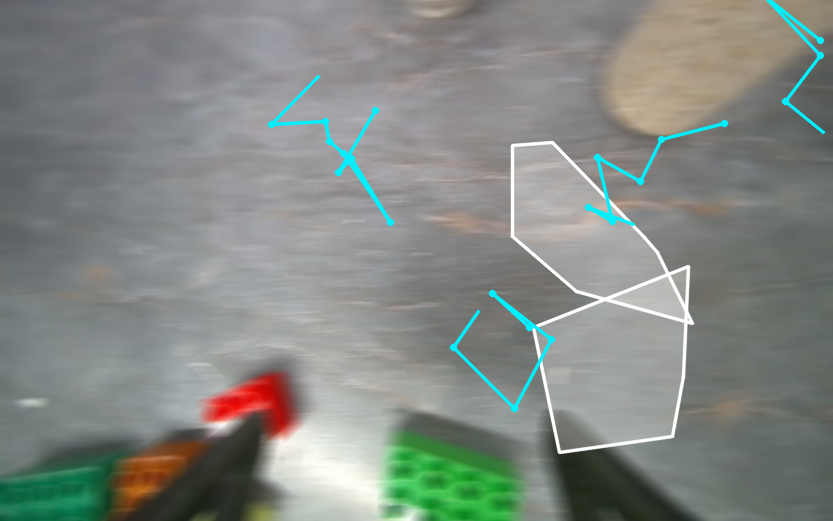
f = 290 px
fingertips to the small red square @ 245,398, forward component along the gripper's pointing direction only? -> About 4.4 cm.
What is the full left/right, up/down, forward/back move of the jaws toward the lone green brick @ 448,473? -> Right: 1.9 cm; down: 6.3 cm; forward: 2.2 cm.
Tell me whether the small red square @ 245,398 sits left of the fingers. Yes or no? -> Yes.
